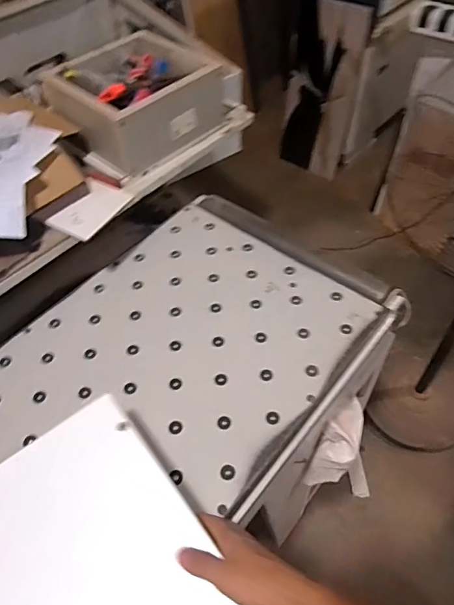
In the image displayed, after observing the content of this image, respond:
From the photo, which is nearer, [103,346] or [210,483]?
[210,483]

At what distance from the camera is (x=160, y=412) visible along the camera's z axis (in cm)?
66.3

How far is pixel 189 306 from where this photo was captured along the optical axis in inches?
30.69

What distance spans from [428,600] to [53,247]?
51.38 inches

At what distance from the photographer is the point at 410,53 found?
6.220 ft

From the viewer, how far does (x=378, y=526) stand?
148.5 centimetres

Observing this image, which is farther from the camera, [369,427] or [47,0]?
[369,427]

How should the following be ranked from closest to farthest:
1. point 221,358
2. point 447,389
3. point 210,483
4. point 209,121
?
point 210,483 → point 221,358 → point 209,121 → point 447,389

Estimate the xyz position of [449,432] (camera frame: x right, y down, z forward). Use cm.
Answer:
(76.7, 45.0, 152.6)

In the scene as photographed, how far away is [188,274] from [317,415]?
344 millimetres

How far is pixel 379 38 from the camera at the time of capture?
186.8cm

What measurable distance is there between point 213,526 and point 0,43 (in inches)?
49.31

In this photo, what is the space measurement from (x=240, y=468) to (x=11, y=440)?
34.1 cm

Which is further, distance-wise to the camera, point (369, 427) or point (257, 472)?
point (369, 427)

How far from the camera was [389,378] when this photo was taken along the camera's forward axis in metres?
1.63

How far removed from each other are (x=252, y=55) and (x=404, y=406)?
202.2cm

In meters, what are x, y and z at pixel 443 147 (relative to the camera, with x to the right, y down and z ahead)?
(0.872, -0.623, 1.783)

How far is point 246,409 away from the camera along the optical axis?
2.154 ft

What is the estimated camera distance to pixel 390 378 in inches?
64.01

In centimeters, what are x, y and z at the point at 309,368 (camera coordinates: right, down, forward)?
(12.9, 10.3, 68.9)

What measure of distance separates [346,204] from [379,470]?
1102mm

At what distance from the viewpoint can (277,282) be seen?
796 mm

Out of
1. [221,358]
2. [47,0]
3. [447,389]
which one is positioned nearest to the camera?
[221,358]
